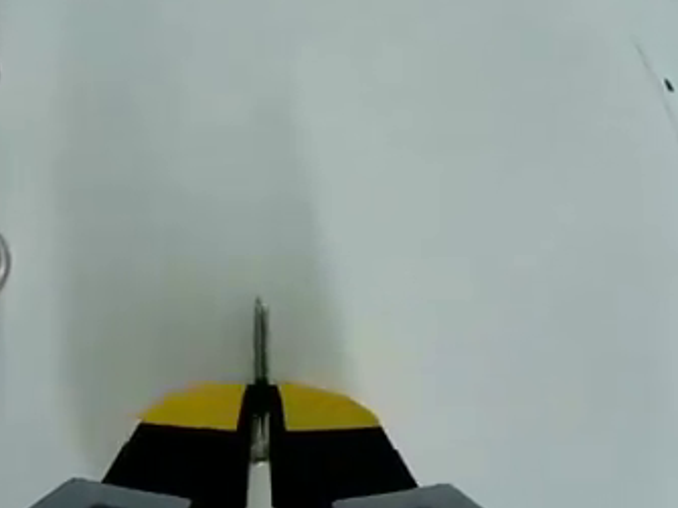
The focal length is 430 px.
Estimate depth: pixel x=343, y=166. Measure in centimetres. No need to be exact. 15 cm
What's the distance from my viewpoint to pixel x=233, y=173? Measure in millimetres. 136 mm
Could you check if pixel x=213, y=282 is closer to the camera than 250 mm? Yes
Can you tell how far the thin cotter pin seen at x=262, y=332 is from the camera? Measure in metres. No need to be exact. 0.13 m
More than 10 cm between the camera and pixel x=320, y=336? Yes
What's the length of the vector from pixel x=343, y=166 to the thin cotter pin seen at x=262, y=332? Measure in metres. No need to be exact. 0.06 m
